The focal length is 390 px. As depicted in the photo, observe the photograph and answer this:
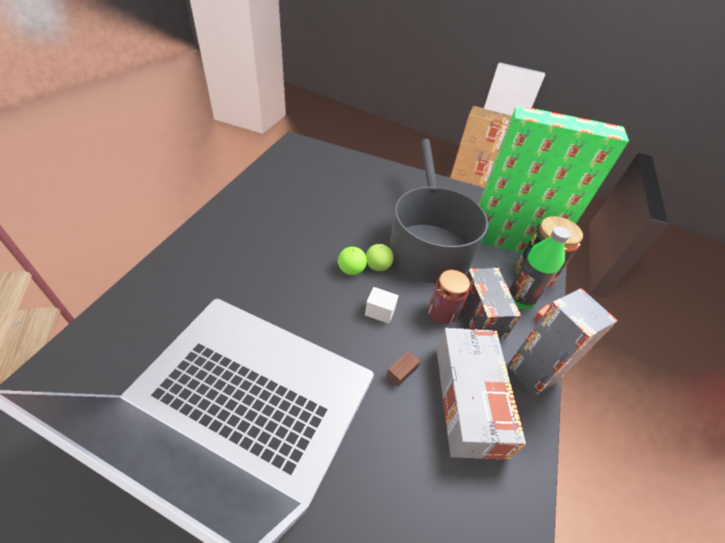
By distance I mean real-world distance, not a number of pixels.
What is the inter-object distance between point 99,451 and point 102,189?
2457mm

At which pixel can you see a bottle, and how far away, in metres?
(539,269), 0.745 metres

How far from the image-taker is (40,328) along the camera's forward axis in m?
1.147

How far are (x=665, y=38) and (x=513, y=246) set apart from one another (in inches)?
82.47

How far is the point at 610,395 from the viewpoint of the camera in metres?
1.728

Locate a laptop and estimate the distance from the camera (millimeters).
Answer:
[214,426], 603 millimeters

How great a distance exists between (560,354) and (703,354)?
1.921 m

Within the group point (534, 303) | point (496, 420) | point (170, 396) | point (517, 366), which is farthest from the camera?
point (534, 303)

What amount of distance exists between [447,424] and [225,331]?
1.390 feet

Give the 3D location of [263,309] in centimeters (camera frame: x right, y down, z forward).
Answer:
(-19.6, 7.6, 77.3)

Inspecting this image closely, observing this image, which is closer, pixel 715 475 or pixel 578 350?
pixel 578 350

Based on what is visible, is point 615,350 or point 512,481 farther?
point 615,350

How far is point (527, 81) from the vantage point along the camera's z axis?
2.511 m

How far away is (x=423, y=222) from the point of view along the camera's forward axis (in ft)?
3.209

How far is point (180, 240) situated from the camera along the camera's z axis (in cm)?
88.2

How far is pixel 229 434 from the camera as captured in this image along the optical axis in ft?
1.960

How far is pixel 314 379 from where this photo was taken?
670mm

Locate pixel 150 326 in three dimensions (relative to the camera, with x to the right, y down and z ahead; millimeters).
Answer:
(-394, 102, 727)

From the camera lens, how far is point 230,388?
64.6 cm

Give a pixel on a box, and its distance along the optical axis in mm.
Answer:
(490,302), 731 mm
